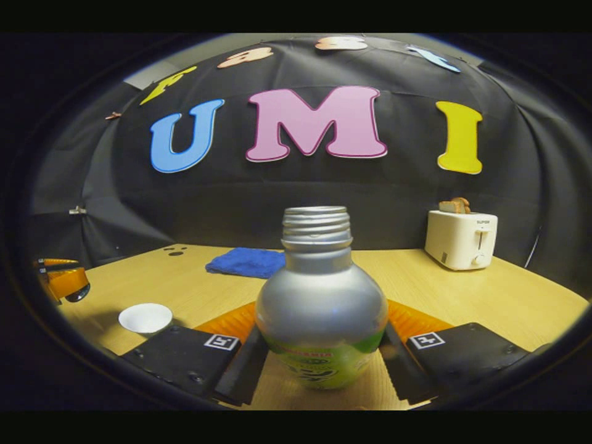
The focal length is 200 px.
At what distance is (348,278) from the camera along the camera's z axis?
0.278ft

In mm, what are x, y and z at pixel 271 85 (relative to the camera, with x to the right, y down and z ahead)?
(-92, -457, 441)

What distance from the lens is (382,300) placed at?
0.276ft

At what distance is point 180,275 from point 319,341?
0.464 metres

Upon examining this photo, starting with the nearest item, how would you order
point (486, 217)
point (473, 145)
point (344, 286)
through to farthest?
1. point (344, 286)
2. point (486, 217)
3. point (473, 145)

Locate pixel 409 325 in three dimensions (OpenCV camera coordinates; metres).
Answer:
(0.062, 0.067, 0.082)

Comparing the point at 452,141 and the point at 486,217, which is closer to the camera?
the point at 486,217

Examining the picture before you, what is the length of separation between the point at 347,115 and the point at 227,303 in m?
0.565

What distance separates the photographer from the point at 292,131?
47.5 centimetres

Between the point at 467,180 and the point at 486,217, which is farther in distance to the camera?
the point at 467,180

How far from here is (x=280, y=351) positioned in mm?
81

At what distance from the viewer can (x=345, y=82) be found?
410 millimetres

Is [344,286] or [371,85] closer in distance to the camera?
[344,286]

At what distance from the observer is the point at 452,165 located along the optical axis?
42.1 cm

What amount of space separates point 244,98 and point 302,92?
0.569 feet

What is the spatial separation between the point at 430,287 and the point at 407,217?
0.279m

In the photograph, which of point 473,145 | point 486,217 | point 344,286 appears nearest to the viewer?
point 344,286

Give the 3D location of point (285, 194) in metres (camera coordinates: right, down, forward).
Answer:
(-0.031, -0.087, 0.543)

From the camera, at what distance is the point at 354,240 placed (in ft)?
1.892

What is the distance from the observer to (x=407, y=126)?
41.9 centimetres

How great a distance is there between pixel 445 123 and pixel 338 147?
0.358m

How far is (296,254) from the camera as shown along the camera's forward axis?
0.283 ft

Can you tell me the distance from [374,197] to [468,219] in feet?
0.877
